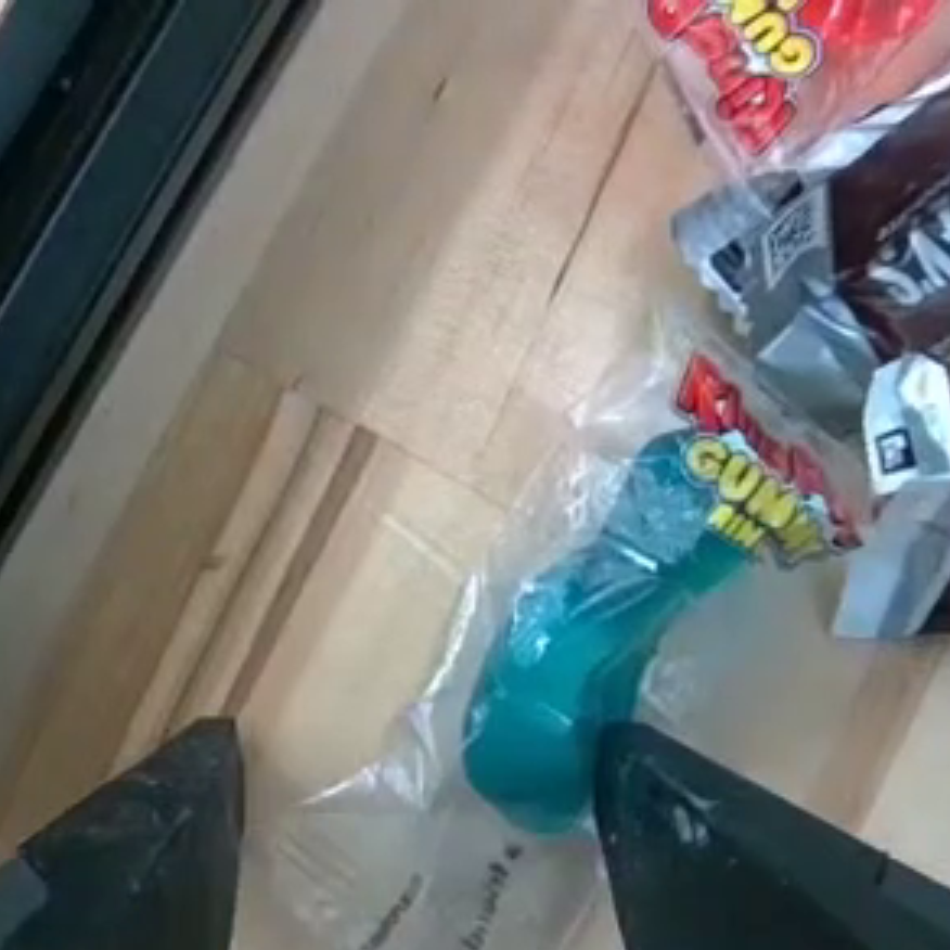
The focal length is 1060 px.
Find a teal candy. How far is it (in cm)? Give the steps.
Position in the image: (593, 613)
Edges: (489, 799), (692, 485)
Apparent size = sqrt((692 - 489)**2 + (799 - 485)**2) = 374 px
Actual size ~ 3.7 cm
Distance from the camera = focal length * actual size / apparent size = 1060 * 3.7 / 374 = 10.5 cm
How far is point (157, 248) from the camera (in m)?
0.11
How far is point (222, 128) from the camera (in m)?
0.11
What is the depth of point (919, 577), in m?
0.10
